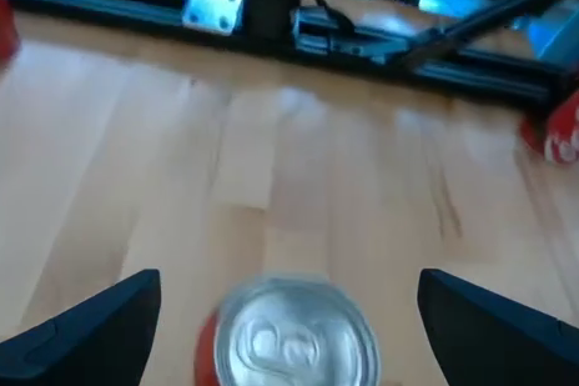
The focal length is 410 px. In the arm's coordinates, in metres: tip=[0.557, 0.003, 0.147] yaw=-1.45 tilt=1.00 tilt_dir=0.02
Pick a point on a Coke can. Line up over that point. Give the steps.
Coke can: pixel (287, 360)
Where the gripper would land: (264, 328)
Offset right in the image: about 0.008 m
Offset up in the image: about -0.010 m
Image right, in the arm's axes = (cos(yaw), sin(yaw)) = (cos(-1.45), sin(-1.45)) = (0.121, -0.993)
Image up, in the arm's axes = (-sin(yaw), cos(yaw)) = (0.993, 0.121)
Move = offset right * image right + offset up * image up = 0.008 * (0.121, -0.993) + (-0.010) * (0.993, 0.121) = (-0.009, -0.009) m
Goal = tip + move = (0.557, 0.003) + (-0.009, -0.009) = (0.548, -0.006) m
Length of the move = sqrt((-0.009)^2 + (-0.009)^2) = 0.013 m
Lined up before moving (within 0.02 m)? 0.013 < 0.02, so yes
